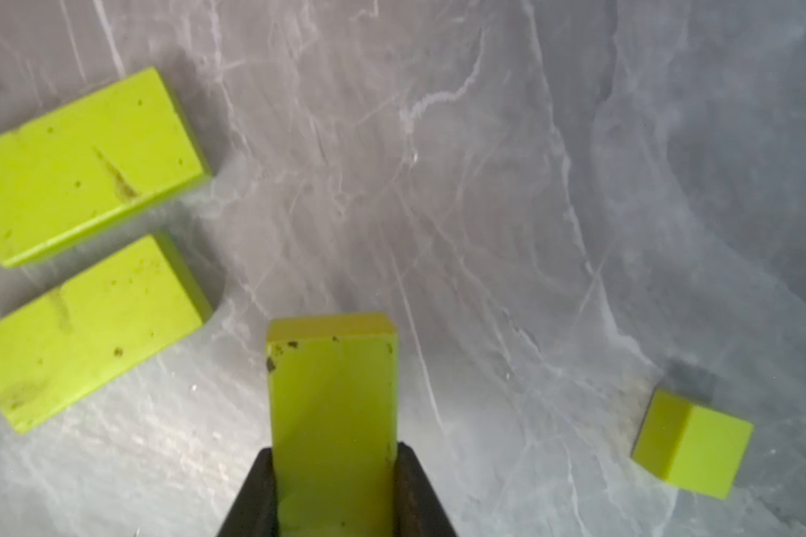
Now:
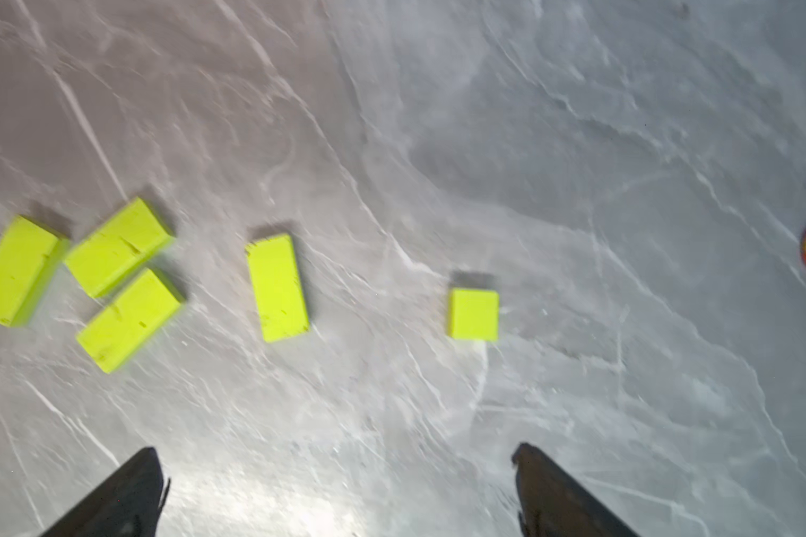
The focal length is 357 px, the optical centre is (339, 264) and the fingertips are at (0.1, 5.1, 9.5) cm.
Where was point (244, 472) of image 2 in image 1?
out of view
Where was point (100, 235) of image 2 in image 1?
[44, 128]
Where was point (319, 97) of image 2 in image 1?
out of view
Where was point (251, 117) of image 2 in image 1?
out of view
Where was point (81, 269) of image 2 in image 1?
out of view
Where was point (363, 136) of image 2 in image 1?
[606, 81]
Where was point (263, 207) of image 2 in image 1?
[398, 164]
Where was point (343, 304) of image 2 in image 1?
[491, 377]
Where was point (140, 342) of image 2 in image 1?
[105, 381]
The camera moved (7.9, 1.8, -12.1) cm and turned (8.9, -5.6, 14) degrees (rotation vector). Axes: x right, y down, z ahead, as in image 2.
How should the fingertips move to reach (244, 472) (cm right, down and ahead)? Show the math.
Same point in image 1: out of view, so can't triangulate
Depth by eye ≈ 23.5 cm
Right of the camera ≈ -6.3 cm
Down from the camera ≈ 12.8 cm
From the fingertips = (right, down, depth) − fingertips = (-6.3, 12.8, 23.5) − (0.1, 5.1, 9.5) = (-6.4, 7.7, 14.0) cm
Between the fingers? no
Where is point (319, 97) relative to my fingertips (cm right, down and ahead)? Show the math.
Same point in image 1: out of view, so can't triangulate
Depth by eye ≈ 25.5 cm
Right of the camera ≈ -1.4 cm
Down from the camera ≈ -11.1 cm
From the fingertips = (right, down, depth) − fingertips = (-1.4, -11.1, 25.5) − (0.1, 5.1, 9.5) = (-1.5, -16.2, 16.0) cm
Between the fingers? no
